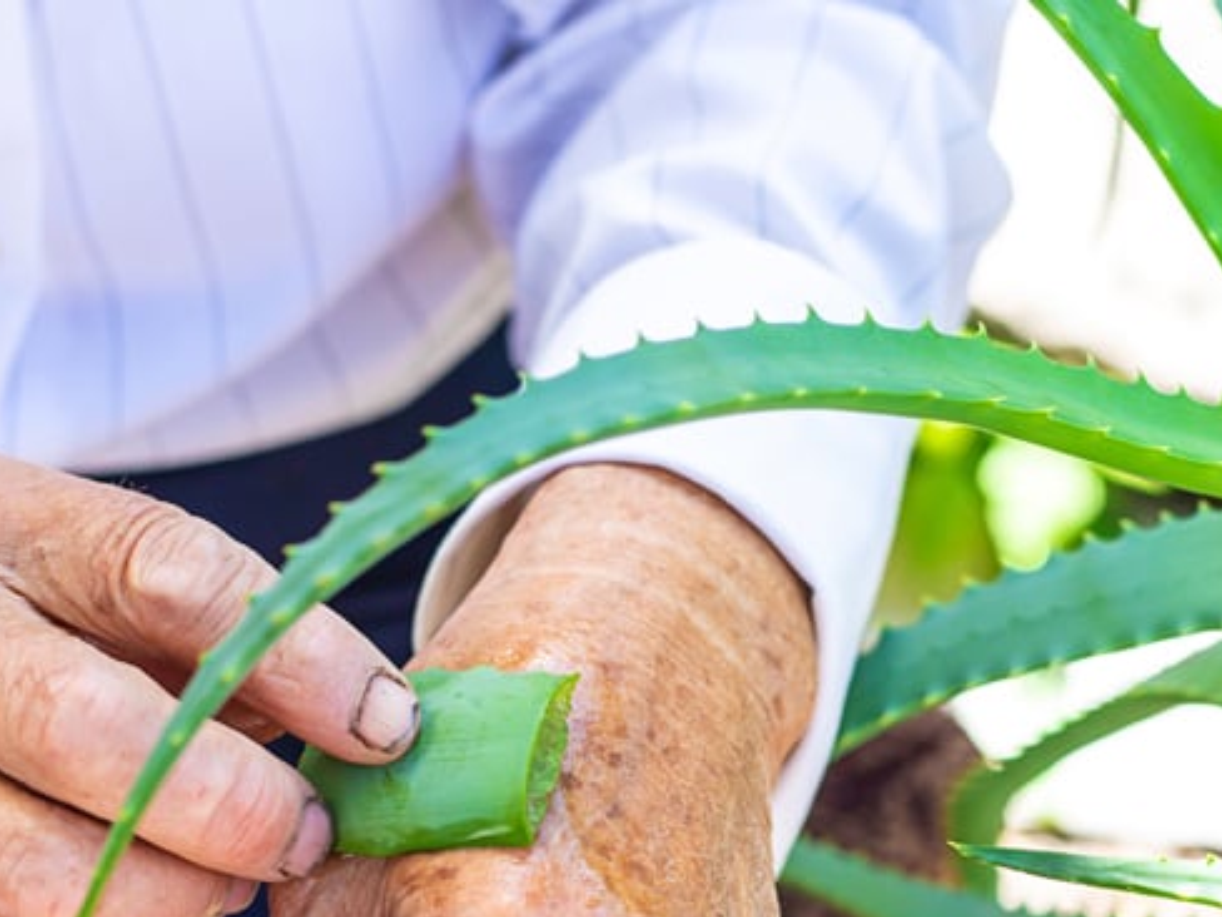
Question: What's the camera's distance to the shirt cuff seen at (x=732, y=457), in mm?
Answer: 604 mm

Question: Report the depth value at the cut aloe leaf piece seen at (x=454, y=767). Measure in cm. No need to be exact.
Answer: 53 cm

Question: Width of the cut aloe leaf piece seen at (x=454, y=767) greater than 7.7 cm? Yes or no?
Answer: No

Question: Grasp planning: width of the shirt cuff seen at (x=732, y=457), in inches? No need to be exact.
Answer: 4 in

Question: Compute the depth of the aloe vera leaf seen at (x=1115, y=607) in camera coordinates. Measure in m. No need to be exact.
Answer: 0.58 m

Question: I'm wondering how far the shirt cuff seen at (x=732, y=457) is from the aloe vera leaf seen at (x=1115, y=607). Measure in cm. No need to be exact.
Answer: 8 cm

